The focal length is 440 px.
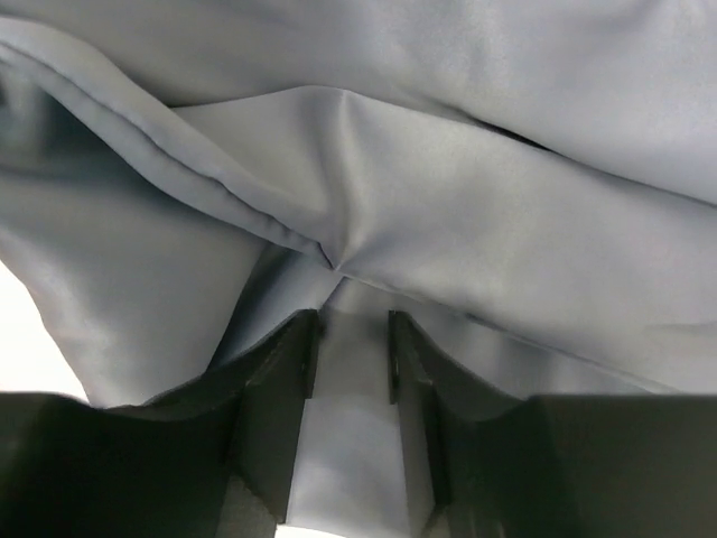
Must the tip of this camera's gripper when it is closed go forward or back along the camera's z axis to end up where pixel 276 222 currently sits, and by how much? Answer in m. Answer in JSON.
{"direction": "back", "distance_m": 0.021}

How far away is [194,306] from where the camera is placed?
134 millimetres

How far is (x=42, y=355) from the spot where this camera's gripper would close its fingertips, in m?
0.157

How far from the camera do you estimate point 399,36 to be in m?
0.122

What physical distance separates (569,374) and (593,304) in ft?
0.082

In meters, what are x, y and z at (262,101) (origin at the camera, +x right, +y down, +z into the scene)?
(-0.032, -0.050, 0.132)

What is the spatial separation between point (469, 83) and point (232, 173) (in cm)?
7.1

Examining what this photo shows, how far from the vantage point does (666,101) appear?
11.3 cm

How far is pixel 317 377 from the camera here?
14.5 centimetres

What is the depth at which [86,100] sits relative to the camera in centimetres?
11.8

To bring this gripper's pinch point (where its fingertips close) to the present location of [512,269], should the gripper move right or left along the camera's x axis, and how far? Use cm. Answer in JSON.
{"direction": "right", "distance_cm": 4.9}

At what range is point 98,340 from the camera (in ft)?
0.433

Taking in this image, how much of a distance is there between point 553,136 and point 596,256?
3.8cm

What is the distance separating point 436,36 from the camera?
0.119 m

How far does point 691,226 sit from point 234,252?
0.454 feet

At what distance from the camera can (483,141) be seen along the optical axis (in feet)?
0.428

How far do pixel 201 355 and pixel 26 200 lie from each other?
6.9cm

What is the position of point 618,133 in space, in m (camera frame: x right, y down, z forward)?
(0.068, -0.036, 0.119)

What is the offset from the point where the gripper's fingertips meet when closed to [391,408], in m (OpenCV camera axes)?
(0.013, 0.027, -0.006)

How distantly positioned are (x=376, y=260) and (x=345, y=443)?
6.2 centimetres

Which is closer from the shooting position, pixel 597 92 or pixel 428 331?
pixel 597 92

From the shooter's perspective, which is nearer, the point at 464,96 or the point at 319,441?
the point at 464,96

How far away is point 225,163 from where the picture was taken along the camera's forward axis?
0.398 ft

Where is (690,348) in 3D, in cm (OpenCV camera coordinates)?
(9.9, 2.5, 13.4)
